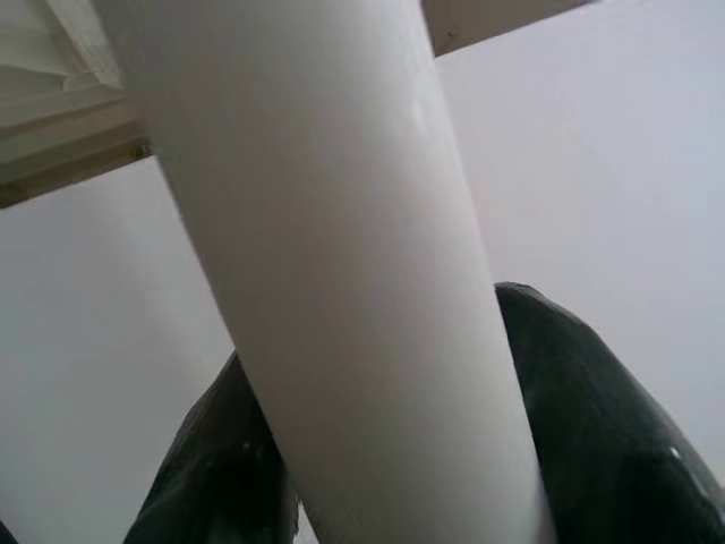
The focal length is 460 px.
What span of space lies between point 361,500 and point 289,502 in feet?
0.046

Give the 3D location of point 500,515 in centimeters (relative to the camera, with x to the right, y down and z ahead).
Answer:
(1.7, 3.1, 5.7)

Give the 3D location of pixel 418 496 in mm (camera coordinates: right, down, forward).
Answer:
(7, 28, 56)

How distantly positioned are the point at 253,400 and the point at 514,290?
4.6cm

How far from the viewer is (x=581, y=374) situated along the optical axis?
6.1 cm

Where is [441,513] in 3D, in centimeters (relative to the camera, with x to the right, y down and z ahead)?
(1.0, 3.0, 5.6)

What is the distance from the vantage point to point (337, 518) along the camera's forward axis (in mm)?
61

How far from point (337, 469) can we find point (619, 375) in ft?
0.129

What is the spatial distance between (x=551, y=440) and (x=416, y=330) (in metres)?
0.025

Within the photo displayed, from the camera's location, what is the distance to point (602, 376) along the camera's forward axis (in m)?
0.061

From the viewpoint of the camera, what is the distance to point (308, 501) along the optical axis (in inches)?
2.51

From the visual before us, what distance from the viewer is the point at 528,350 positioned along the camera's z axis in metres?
0.067

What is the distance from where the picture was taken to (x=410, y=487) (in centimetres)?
5.5

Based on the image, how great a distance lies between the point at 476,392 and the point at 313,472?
2.4 cm

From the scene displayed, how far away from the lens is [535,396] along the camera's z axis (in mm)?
63

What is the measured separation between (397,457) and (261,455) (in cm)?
1.9

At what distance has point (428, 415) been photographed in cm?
5.4

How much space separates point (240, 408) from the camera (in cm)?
6.4
